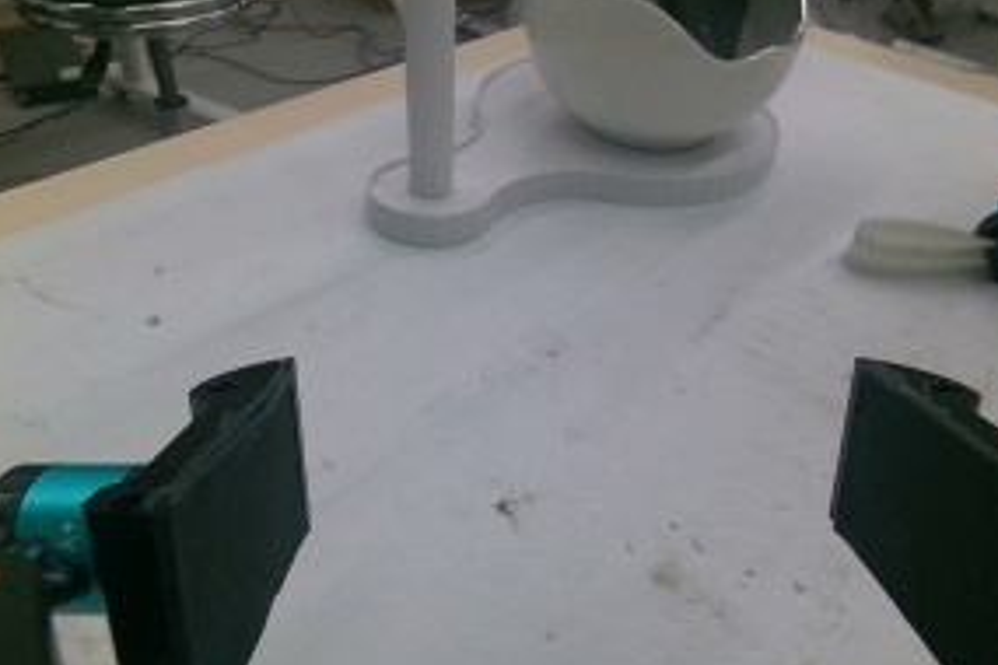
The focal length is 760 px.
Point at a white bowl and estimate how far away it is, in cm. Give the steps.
Location: (635, 78)
Edges: (537, 64), (789, 64)
Size in pixels = 789 - 537 = 252 px
Actual size ≈ 11.7 cm
Depth = focal length * actual size / size in pixels = 760 * 11.7 / 252 = 35.3 cm
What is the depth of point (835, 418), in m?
0.270
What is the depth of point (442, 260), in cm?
32.6
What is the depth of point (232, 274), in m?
0.309
